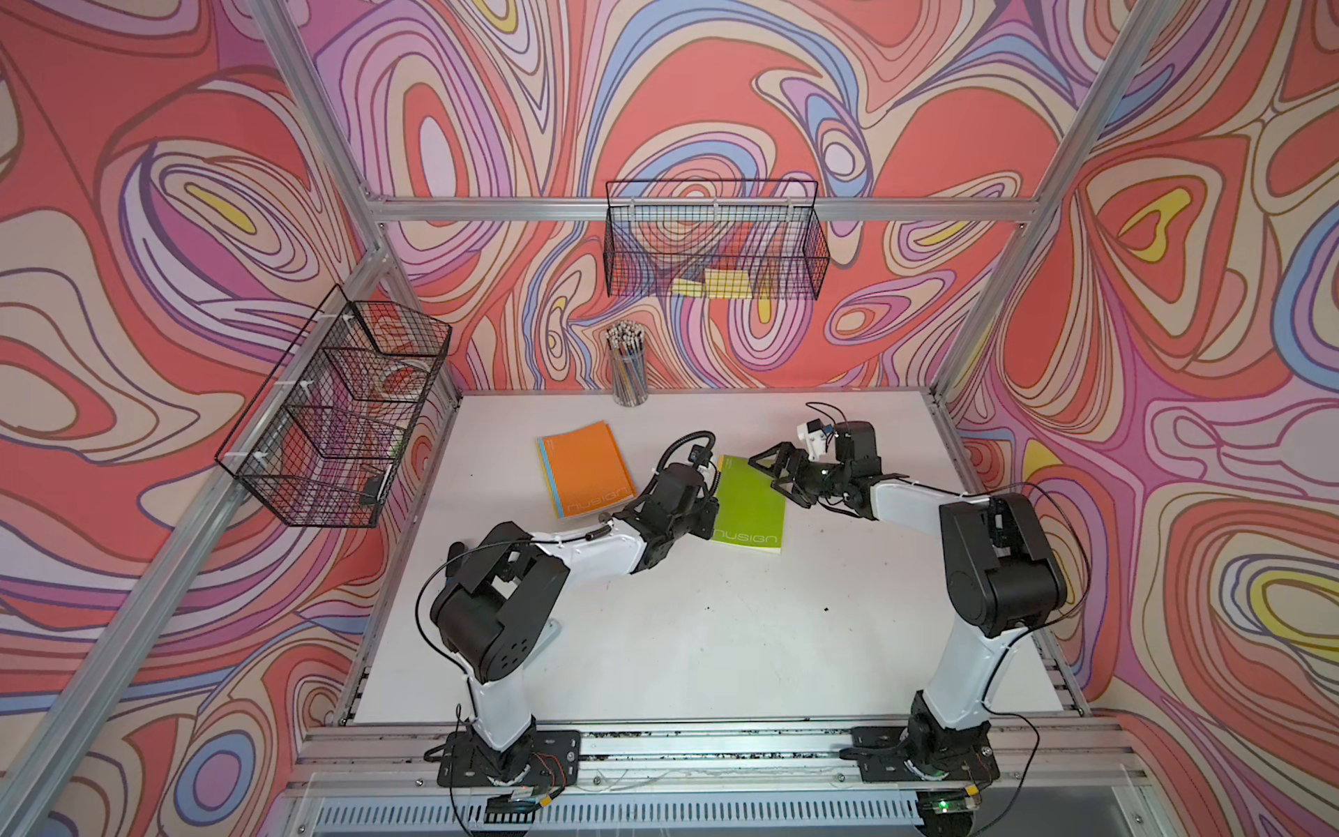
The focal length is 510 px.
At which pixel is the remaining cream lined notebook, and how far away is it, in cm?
(585, 469), 105.5 cm
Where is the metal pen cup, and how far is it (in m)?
(629, 353), 1.089 m
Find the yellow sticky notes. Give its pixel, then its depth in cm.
(729, 285), 84.1 cm
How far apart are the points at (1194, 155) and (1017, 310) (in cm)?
36.7
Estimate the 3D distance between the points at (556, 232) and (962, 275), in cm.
81.2
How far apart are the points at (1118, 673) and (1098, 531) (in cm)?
21.6
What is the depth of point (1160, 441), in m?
0.702
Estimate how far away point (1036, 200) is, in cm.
89.9
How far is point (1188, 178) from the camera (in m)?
0.663
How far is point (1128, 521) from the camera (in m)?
0.747
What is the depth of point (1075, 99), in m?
0.799
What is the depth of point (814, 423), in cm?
93.8
